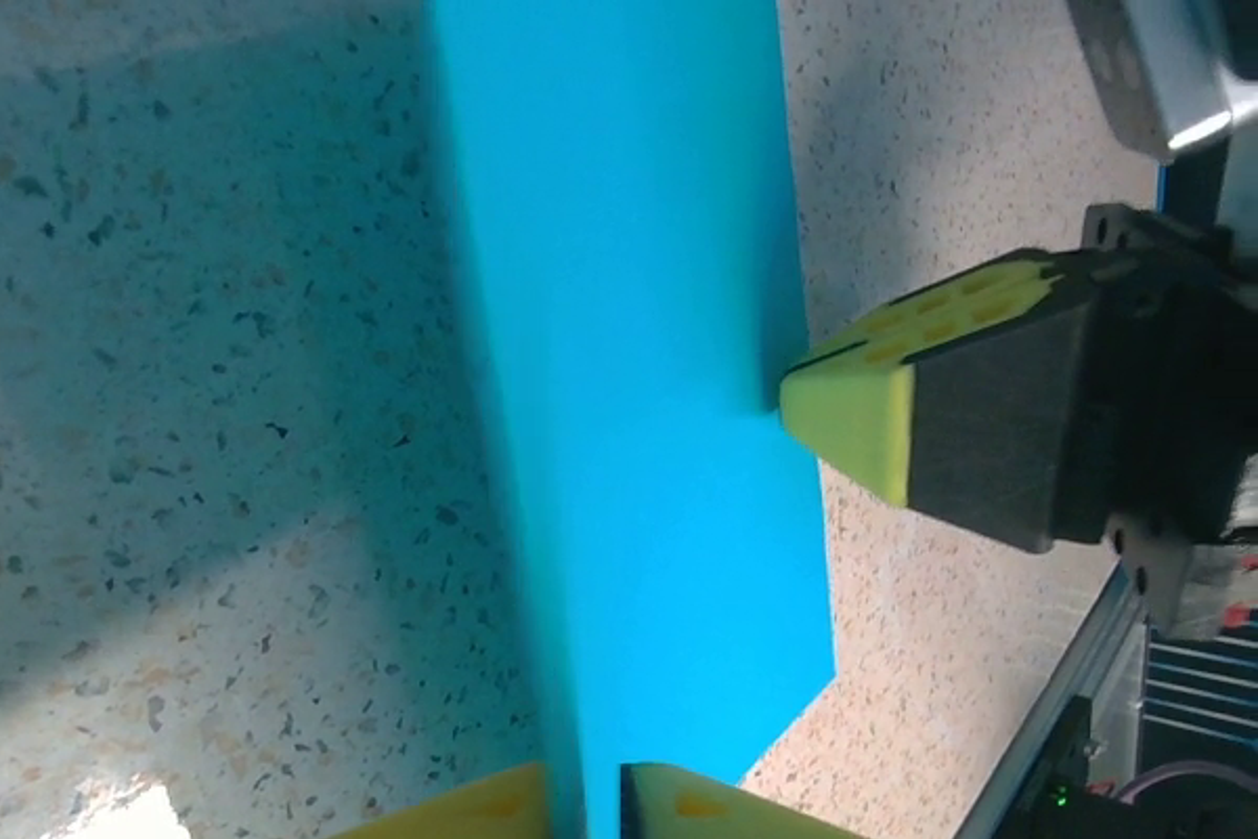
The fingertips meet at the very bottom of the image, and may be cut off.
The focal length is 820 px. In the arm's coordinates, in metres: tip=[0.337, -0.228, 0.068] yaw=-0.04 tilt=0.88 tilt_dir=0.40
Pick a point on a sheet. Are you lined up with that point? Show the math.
Sheet: pixel (630, 420)
Going straight down, the gripper lands at: (336, 680)
Gap right in the image ~ 0.065 m
Gap up in the image ~ 0.040 m
Image right, in the arm's axes = (cos(yaw), sin(yaw)) = (cos(-0.04), sin(-0.04)) = (0.999, -0.040)
Image up, in the arm's axes = (-sin(yaw), cos(yaw)) = (0.040, 0.999)
Move = gap right * image right + gap up * image up = 0.065 * (0.999, -0.040) + 0.040 * (0.040, 0.999) = (0.067, 0.037) m
Target = tip + move = (0.337, -0.228) + (0.067, 0.037) = (0.404, -0.191) m
Distance to move = sqrt(0.067**2 + 0.037**2) = 0.077 m
Lined up (within 0.02 m)? 0.077 >= 0.02, so no
